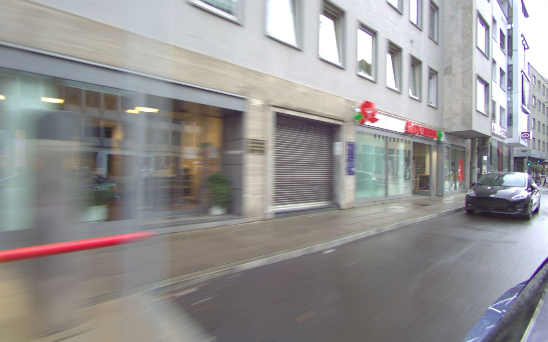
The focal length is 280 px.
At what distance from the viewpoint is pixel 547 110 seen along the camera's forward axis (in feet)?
158

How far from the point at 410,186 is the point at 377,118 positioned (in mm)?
7786

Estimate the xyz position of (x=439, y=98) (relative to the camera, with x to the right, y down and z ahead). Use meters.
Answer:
(8.96, -3.53, 14.96)

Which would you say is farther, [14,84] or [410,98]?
[410,98]

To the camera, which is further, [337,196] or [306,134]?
[337,196]

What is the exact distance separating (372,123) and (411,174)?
6380 millimetres

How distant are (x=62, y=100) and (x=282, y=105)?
20.3ft

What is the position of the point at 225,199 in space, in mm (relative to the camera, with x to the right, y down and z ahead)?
(-1099, 740, 6879)

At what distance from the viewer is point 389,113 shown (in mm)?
11360

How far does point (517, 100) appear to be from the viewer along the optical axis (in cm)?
2590

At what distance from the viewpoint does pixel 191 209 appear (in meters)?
7.03

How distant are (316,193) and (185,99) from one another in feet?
16.2

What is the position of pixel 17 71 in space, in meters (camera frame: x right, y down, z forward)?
(-3.80, -1.40, 4.25)

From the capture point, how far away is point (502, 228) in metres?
7.15

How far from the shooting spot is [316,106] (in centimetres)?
844

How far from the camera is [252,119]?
6899 mm

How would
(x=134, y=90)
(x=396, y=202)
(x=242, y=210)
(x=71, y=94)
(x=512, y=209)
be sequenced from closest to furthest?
(x=134, y=90), (x=242, y=210), (x=71, y=94), (x=512, y=209), (x=396, y=202)

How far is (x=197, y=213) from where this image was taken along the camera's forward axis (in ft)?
22.9

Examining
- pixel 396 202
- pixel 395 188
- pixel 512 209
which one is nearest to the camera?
pixel 512 209

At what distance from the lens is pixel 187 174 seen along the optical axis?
8988 mm

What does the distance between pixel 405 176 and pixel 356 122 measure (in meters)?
4.68

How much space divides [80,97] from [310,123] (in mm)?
6515

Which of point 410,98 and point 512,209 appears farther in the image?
point 410,98
